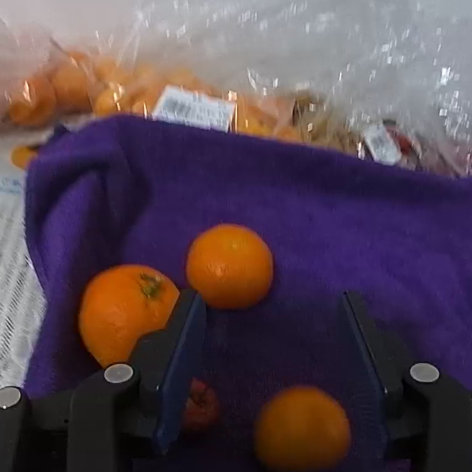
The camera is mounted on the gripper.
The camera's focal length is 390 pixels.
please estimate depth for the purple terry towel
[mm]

186

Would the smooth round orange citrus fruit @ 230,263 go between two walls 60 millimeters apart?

yes

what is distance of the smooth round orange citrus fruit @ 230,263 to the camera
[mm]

165

